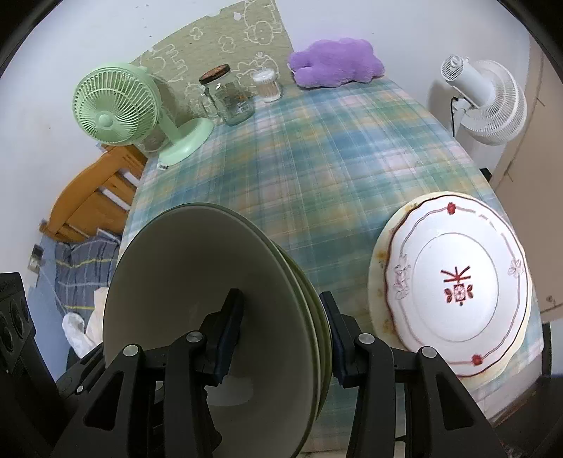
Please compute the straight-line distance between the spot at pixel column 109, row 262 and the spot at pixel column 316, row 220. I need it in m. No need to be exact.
0.93 metres.
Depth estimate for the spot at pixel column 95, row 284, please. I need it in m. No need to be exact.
0.68 metres.
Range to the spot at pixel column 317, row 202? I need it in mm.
282 millimetres.
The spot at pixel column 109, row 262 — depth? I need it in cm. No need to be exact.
73 centimetres.
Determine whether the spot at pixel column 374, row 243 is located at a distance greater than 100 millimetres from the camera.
Yes.
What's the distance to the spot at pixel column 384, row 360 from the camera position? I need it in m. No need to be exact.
0.06 metres.
